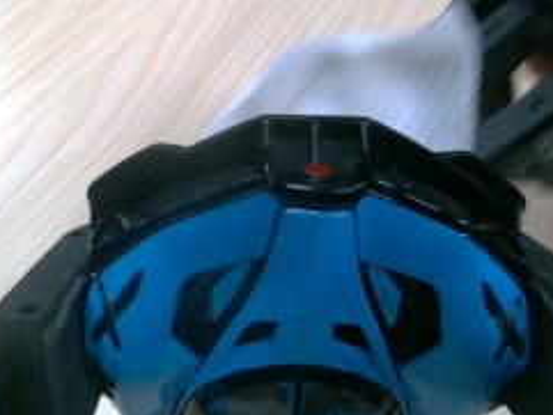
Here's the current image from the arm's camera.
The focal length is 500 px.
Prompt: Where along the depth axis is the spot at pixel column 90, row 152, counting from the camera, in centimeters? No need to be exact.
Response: That's 26 centimeters.

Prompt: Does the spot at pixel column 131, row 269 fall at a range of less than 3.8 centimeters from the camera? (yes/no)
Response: no

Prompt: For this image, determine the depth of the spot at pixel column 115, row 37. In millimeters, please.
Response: Roughly 306 millimeters.

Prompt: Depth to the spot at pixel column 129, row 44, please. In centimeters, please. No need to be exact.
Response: I'd say 31 centimeters.

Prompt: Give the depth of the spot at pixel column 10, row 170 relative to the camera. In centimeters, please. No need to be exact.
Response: Looks like 24 centimeters.

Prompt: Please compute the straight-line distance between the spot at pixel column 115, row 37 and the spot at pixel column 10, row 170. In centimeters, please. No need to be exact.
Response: About 11 centimeters apart.

